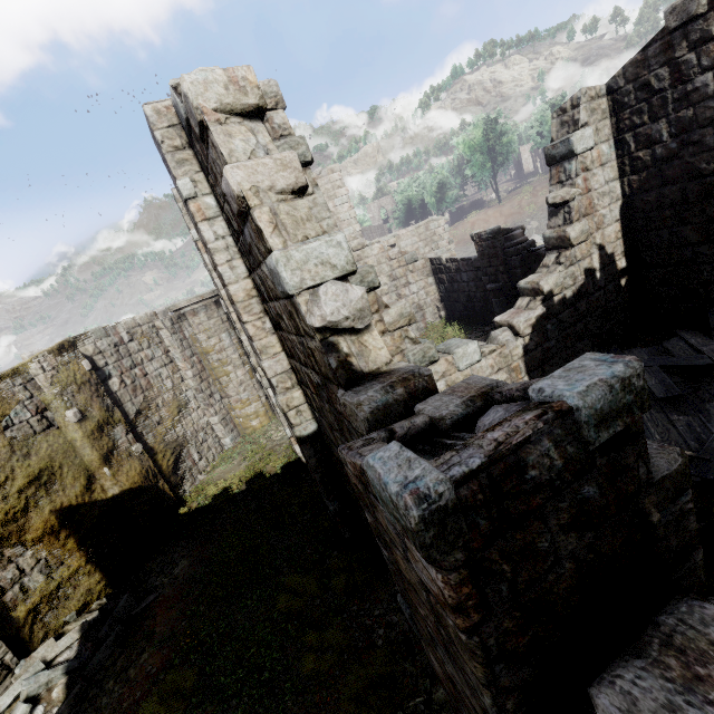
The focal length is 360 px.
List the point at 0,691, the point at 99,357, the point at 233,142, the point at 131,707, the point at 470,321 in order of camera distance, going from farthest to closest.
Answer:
the point at 470,321 → the point at 99,357 → the point at 0,691 → the point at 131,707 → the point at 233,142

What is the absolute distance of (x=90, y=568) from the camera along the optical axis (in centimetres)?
895

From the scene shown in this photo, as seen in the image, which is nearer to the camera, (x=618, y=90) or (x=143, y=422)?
(x=618, y=90)

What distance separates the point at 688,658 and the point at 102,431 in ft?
39.6

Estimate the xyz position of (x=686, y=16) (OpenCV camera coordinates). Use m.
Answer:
(6.25, -6.46, 6.77)

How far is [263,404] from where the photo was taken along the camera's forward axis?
52.0 ft

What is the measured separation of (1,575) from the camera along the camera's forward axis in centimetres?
742

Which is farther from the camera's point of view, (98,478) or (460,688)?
(98,478)

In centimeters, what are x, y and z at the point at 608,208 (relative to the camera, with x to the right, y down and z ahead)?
(629, -373, 893)

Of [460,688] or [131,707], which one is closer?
[460,688]

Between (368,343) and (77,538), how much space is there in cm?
994

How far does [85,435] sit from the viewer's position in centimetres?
954

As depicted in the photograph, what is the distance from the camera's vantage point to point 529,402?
1993 millimetres

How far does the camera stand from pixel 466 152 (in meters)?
50.4

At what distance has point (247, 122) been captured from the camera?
391 centimetres

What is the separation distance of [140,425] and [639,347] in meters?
14.5

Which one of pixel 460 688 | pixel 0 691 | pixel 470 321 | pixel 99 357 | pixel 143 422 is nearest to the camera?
pixel 460 688

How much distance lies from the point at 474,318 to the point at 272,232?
14.3 meters

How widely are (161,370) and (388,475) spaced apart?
13.7m

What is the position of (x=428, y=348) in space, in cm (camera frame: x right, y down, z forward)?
(148, -17, 736)

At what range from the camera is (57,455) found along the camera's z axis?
29.5 ft

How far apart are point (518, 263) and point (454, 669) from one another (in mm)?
12764
